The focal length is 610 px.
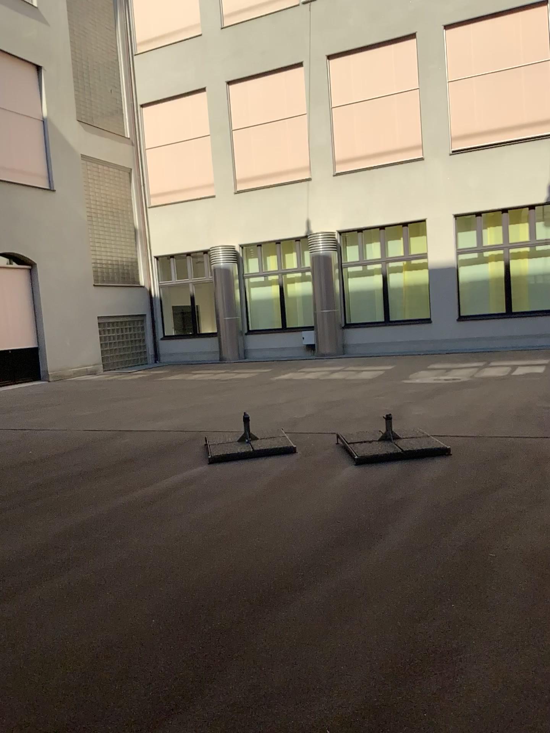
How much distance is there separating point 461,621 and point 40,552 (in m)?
2.67

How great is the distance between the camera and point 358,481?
15.9 ft

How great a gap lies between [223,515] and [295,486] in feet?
2.35

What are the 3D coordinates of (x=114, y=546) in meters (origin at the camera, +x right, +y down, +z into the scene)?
(-1.05, 1.18, 3.97)

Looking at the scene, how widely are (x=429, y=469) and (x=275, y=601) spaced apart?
2259 mm

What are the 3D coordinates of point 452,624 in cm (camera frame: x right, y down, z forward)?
(78, 116, 272)

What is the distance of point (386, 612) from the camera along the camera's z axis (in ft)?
9.45

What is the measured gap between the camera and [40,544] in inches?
162

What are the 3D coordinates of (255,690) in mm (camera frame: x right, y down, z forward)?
(-83, 1276, 2398)

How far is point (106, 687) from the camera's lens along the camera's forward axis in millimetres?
2508

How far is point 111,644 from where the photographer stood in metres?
2.82

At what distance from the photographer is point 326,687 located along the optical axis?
2.37 m

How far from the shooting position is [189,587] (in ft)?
10.9

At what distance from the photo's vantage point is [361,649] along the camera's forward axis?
260 cm

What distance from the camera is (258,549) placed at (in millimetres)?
3750
